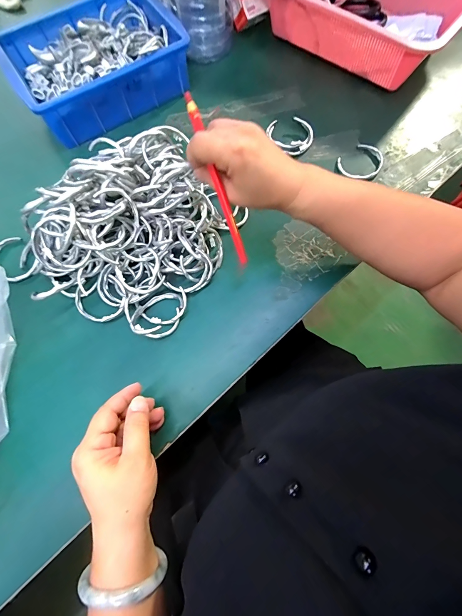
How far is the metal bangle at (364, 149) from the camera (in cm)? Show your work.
Edge pixels: (335, 162), (384, 162)
Physical span across the line of sight ≈ 7.1 cm
Span in pixels = 384 - 335 = 49 px
Focal length ≈ 280 px
Depth = focal length × physical span / span in pixels = 280 × 7.1 / 49 = 40.6 cm
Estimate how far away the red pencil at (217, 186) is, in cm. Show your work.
Edge pixels: (186, 91), (245, 266)
Physical span across the line of sight ≈ 18.8 cm
Span in pixels = √((245 - 186)² + (266 - 91)²) = 185 px
Depth = focal length × physical span / span in pixels = 280 × 18.8 / 185 = 28.5 cm
